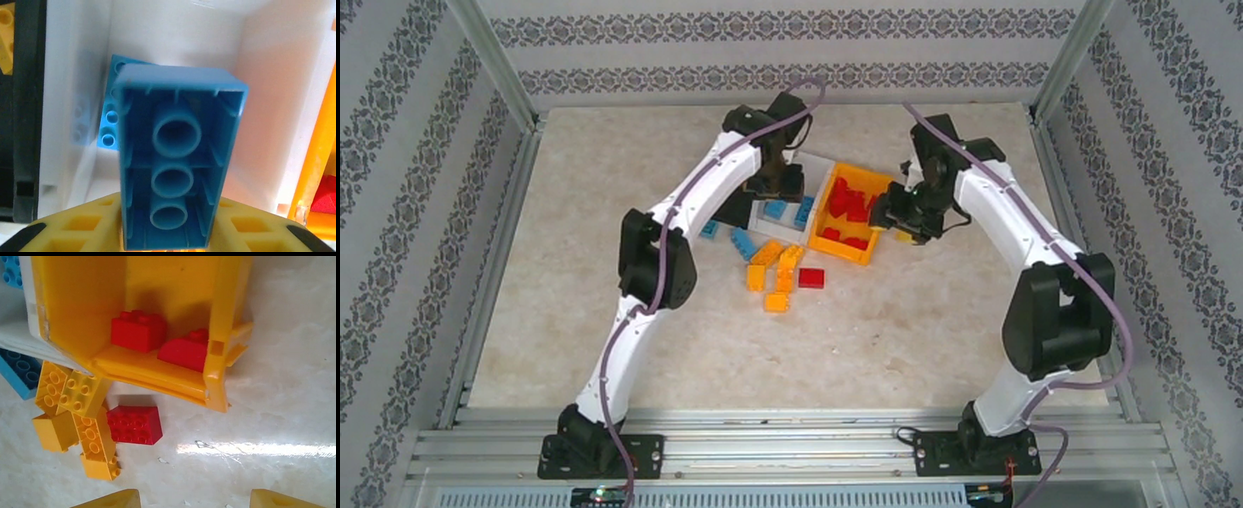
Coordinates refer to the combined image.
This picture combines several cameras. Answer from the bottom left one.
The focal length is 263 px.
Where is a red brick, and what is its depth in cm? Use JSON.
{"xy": [134, 424], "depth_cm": 24.1}
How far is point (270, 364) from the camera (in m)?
0.197
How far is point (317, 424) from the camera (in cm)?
19.8
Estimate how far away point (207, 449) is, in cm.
24.6
